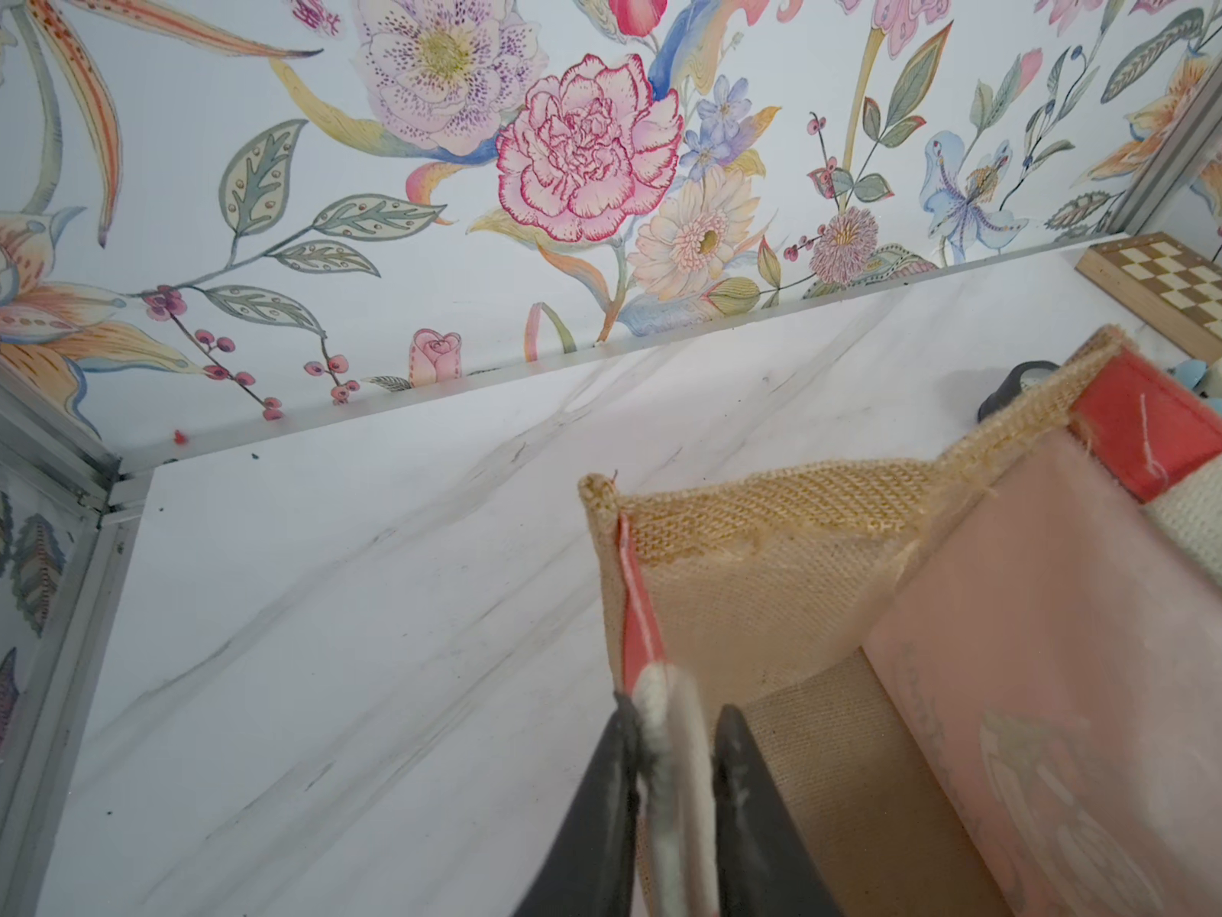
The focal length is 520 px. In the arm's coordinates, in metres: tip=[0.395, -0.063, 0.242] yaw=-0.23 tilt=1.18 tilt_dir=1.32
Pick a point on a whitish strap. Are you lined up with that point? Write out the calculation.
Whitish strap: pixel (678, 761)
Where the gripper would land if lowered vertically: (679, 738)
Offset right in the image ≈ 0.000 m
Offset up in the image ≈ -0.005 m
Image right, in the arm's axes = (cos(yaw), sin(yaw)) = (cos(-0.23), sin(-0.23)) = (0.974, -0.228)
Image up, in the arm's axes = (-sin(yaw), cos(yaw)) = (0.228, 0.974)
Move = offset right * image right + offset up * image up = 0.000 * (0.974, -0.228) + (-0.005) * (0.228, 0.974) = (-0.001, -0.005) m
New position = tip + move = (0.395, -0.063) + (-0.001, -0.005) = (0.394, -0.068) m
Length of the move = sqrt((-0.001)^2 + (-0.005)^2) = 0.005 m
Lined up (within 0.02 m)? 0.005 < 0.02, so yes
